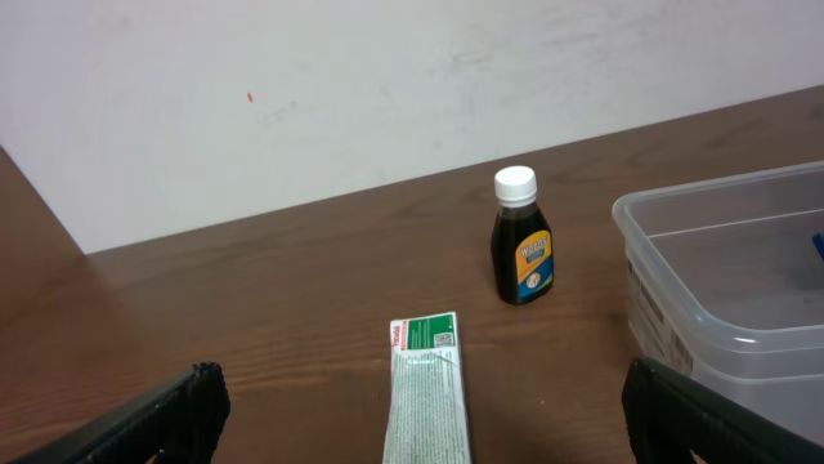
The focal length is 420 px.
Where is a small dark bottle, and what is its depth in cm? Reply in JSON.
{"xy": [522, 233], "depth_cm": 31.6}
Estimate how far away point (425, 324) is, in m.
0.313
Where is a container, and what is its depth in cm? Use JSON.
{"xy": [725, 266], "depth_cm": 29.2}
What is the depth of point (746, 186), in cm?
26.0
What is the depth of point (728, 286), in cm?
30.7
